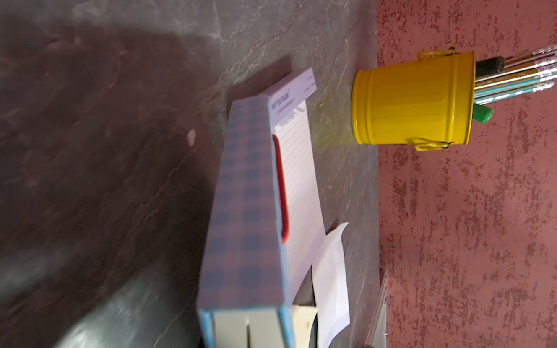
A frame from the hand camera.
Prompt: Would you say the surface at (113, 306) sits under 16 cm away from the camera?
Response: yes

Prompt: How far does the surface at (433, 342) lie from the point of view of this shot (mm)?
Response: 702 mm

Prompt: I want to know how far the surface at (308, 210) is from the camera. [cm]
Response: 24.8 cm

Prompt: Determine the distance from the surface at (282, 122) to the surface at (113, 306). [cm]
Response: 13.9 cm

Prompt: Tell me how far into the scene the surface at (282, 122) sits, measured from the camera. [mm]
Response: 191 mm

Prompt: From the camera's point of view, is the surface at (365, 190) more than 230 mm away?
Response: yes

